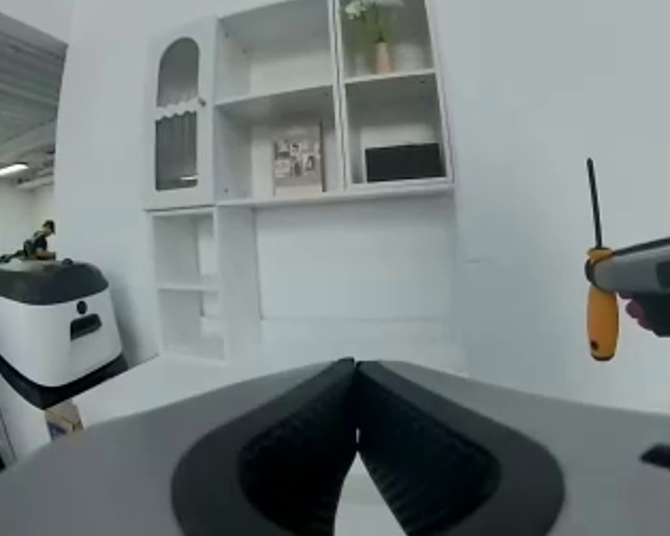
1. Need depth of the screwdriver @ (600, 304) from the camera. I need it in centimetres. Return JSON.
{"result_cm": 21.5}
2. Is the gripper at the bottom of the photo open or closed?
Closed, or nearly so
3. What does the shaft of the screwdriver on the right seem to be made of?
The shaft seems to be made of dark metal.
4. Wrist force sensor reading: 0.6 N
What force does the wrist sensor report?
0.6 N
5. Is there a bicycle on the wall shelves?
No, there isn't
